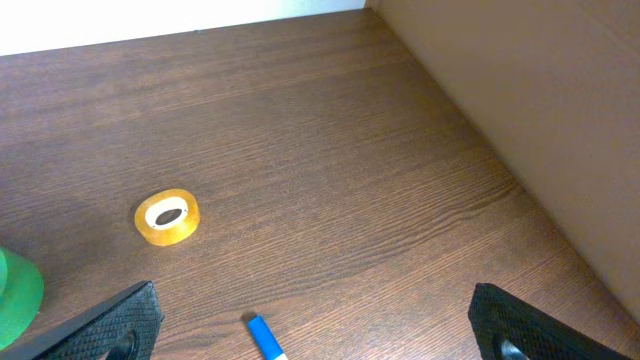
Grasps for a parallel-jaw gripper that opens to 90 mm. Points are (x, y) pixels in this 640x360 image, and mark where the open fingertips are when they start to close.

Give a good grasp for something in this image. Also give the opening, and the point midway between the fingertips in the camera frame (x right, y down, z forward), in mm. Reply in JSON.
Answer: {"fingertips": [[129, 237], [206, 201]], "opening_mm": 79, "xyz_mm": [-150, 41, 329]}

